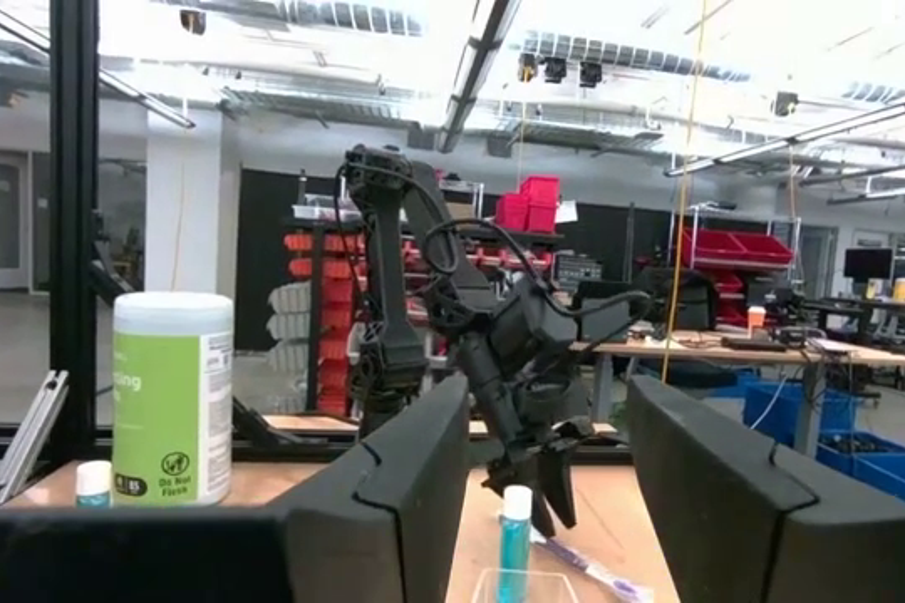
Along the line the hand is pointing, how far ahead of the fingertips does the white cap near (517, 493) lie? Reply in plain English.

About 26.7 centimeters, forward only.

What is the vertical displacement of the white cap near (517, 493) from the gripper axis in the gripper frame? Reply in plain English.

24.7 centimeters down.

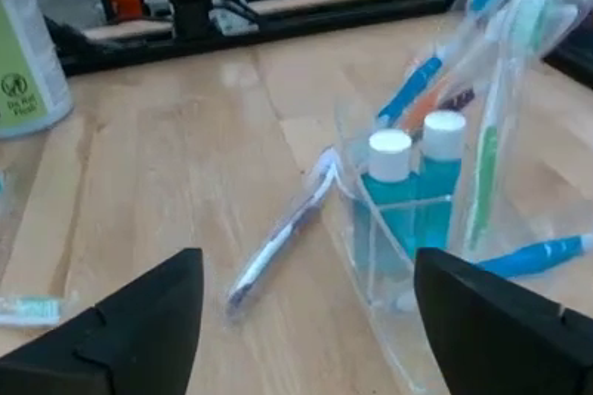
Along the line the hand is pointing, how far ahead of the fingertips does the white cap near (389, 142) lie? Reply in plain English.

About 14.4 centimeters, forward only.

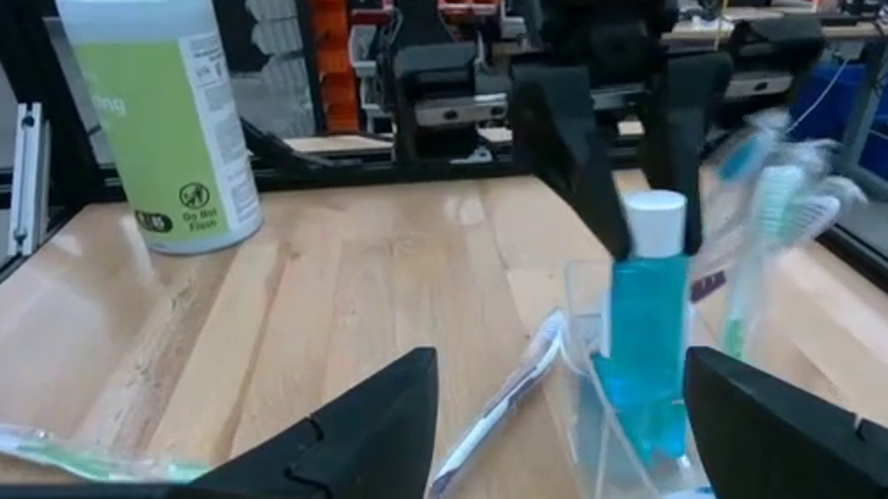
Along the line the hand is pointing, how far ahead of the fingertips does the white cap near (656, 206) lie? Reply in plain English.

About 10.6 centimeters, forward only.

